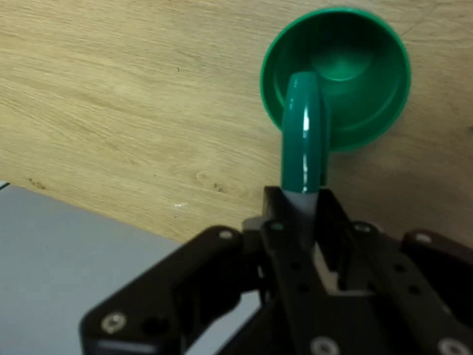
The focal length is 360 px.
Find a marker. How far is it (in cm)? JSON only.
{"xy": [303, 138], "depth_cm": 15.2}
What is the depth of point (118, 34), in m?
0.324
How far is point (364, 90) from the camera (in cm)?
23.1
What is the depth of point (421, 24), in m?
0.248
